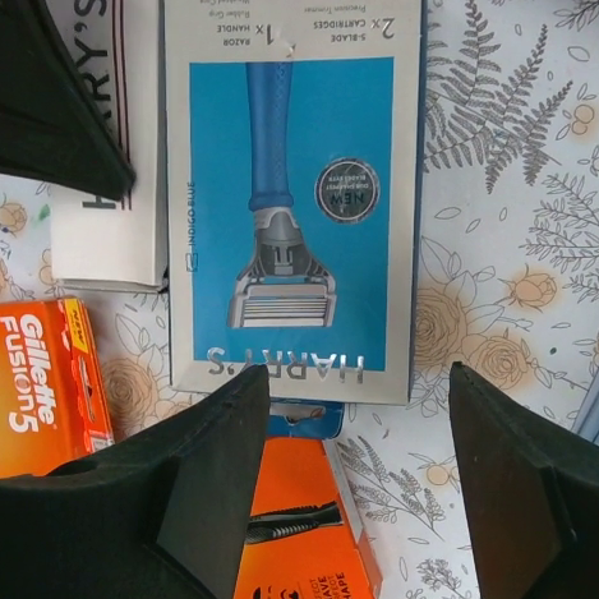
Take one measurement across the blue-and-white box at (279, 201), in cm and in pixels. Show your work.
Physical span ~ 11.0 cm
Edges: (170, 201), (417, 201)
Span in pixels = 417 - 170 = 247 px
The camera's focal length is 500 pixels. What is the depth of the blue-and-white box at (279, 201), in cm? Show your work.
Distance from the camera = focal length * physical span / span in pixels = 500 * 11.0 / 247 = 22.3 cm
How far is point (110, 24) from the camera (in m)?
0.22
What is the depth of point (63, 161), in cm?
20.3
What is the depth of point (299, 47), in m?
0.21
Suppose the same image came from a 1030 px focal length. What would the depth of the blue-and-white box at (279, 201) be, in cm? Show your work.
Distance from the camera = focal length * physical span / span in pixels = 1030 * 11.0 / 247 = 45.9 cm
